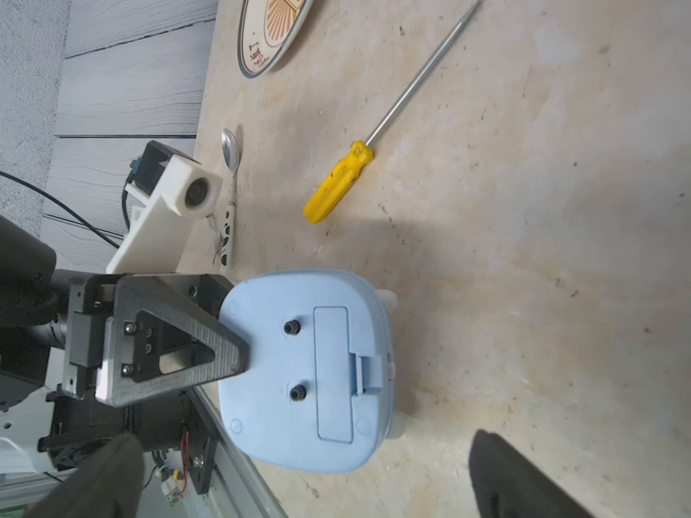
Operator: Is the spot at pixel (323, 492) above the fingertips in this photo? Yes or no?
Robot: no
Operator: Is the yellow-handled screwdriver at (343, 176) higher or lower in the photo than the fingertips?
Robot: higher
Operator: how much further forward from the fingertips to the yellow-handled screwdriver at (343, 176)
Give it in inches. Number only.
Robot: 6.9
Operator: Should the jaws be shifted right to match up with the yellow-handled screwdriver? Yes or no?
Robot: yes
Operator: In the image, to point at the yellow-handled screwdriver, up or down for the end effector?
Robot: up
